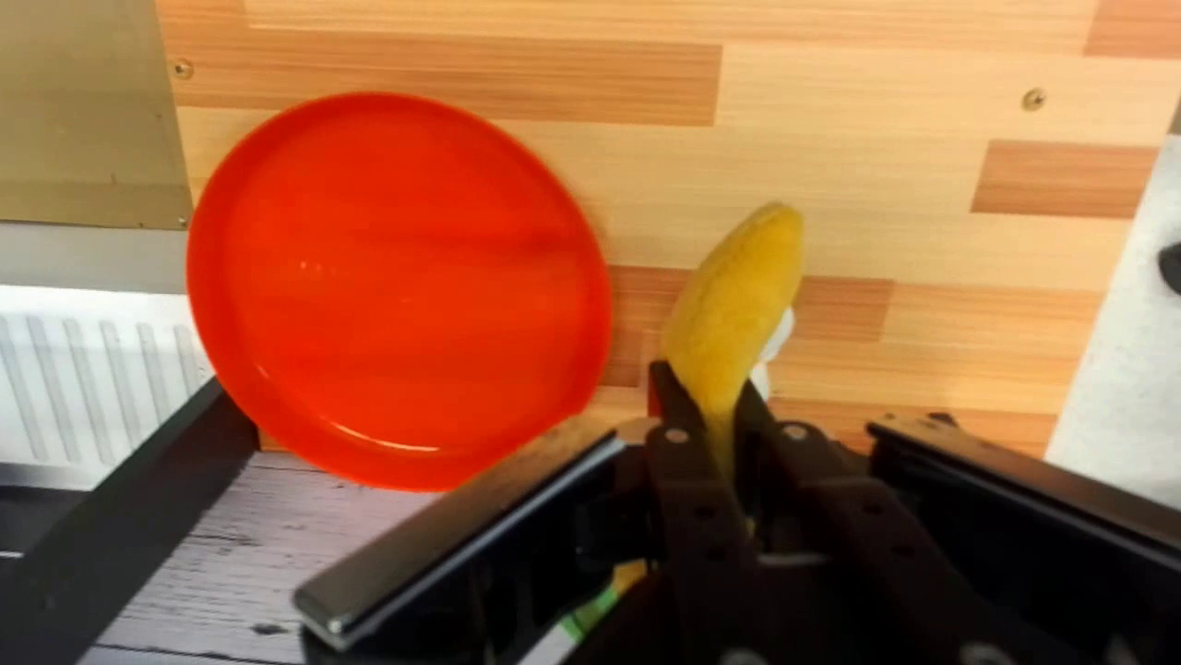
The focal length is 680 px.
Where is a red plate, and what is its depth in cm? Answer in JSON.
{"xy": [397, 277], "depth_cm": 32.3}
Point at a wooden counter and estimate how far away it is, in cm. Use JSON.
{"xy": [876, 203], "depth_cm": 30.6}
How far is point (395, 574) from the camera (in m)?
0.089
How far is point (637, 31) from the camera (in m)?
0.284
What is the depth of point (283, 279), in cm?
32.5
